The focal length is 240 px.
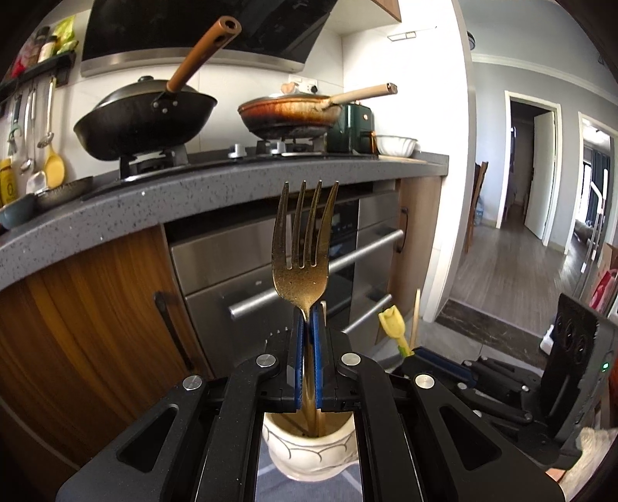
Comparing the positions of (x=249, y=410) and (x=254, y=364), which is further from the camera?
(x=254, y=364)

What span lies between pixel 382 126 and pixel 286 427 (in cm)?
120.8

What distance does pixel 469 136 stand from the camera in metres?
0.730

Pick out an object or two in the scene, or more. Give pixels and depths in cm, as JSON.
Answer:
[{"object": "white cup", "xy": [309, 448], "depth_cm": 12.9}]

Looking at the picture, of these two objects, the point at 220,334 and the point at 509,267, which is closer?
the point at 220,334

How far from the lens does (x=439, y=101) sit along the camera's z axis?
747mm

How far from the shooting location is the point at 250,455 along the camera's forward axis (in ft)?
0.144

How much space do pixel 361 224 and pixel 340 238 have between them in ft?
0.250

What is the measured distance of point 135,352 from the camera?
0.845 ft

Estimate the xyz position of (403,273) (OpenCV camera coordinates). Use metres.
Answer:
(0.355, 0.069, 0.841)

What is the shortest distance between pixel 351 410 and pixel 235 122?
965 mm

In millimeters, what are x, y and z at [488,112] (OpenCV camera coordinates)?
(2464, -1965, 2120)

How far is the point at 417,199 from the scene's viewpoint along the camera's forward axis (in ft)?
2.429

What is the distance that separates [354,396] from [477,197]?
2.325 m

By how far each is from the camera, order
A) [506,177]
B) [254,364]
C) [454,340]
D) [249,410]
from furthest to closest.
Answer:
[506,177]
[454,340]
[254,364]
[249,410]

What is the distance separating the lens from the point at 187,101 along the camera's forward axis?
332mm

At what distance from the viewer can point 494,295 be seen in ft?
4.180

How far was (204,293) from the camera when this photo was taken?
32.0 cm
